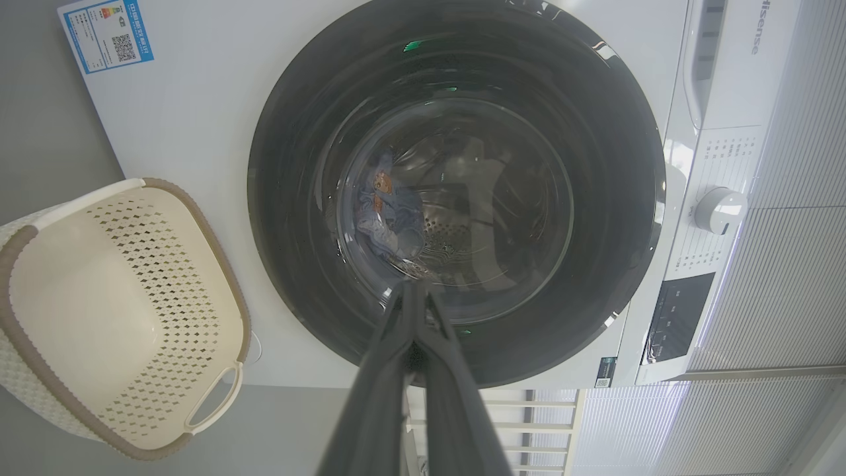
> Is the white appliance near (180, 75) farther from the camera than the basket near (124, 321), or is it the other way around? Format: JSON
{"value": "basket"}
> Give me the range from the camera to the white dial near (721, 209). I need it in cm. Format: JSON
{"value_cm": 38.2}
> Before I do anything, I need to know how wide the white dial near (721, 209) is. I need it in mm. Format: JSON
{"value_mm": 58}
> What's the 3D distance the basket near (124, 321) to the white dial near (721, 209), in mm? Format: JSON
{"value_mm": 807}
